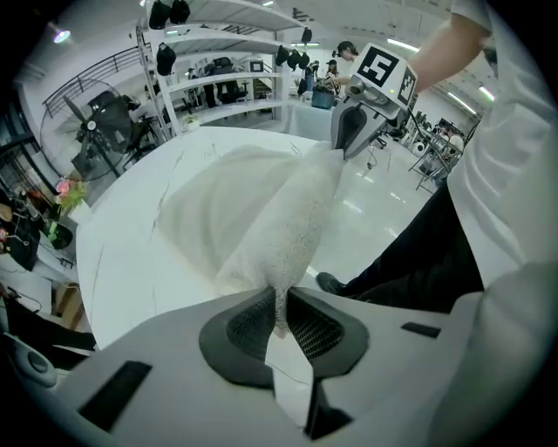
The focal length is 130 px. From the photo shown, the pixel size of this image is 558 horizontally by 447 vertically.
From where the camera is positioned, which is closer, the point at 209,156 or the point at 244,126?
the point at 209,156

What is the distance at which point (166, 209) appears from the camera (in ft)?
0.679

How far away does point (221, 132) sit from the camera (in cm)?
42.9

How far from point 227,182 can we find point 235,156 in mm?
110

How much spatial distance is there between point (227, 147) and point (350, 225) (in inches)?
46.20

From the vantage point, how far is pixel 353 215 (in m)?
1.227

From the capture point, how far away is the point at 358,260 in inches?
38.00

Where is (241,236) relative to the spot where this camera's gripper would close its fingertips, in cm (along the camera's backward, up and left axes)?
(-6.9, 3.6, 6.1)

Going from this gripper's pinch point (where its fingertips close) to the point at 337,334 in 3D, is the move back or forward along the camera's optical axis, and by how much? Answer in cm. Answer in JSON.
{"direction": "back", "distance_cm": 6.1}

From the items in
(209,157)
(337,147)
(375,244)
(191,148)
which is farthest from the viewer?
(375,244)

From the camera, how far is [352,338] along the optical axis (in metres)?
0.042

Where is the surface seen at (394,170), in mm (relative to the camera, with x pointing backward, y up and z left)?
(-1819, 948, -2046)

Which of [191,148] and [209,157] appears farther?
[191,148]

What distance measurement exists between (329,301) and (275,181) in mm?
219

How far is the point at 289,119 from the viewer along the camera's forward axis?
135.8 cm

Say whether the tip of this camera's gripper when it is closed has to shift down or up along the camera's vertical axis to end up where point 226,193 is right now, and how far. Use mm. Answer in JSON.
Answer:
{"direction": "up", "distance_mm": 109}

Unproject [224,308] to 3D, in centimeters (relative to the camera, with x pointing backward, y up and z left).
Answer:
(-6.7, -5.0, 3.3)

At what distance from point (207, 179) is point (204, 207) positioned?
8.4cm

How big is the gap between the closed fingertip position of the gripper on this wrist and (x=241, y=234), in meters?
0.101

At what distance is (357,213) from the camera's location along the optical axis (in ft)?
4.075

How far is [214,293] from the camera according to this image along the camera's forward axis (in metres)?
0.136

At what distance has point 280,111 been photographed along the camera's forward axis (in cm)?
208.9

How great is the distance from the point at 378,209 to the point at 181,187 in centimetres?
170.4

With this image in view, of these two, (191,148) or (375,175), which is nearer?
(191,148)

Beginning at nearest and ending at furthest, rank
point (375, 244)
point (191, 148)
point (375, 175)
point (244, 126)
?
1. point (191, 148)
2. point (375, 244)
3. point (375, 175)
4. point (244, 126)

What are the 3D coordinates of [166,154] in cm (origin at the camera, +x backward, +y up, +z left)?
(-34.9, 24.4, 40.3)

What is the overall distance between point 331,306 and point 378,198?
5.974 feet
